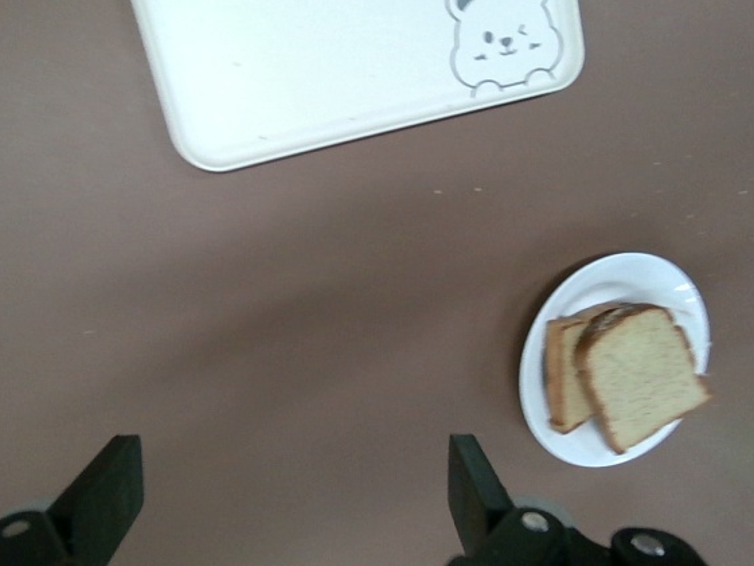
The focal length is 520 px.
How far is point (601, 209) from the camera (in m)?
0.524
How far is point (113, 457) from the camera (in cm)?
13.4
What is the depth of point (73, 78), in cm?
39.1
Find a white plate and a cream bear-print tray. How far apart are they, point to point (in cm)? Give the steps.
White plate: pixel (631, 276), depth ~ 51.4 cm
Cream bear-print tray: pixel (300, 35), depth ~ 42.7 cm
Gap in the image plane ~ 38.2 cm
Depth gap = 51.4 - 42.7 = 8.7 cm
Total distance = sqrt(gap in the image plane**2 + depth gap**2) = sqrt(38.2**2 + 8.7**2) = 39.2 cm
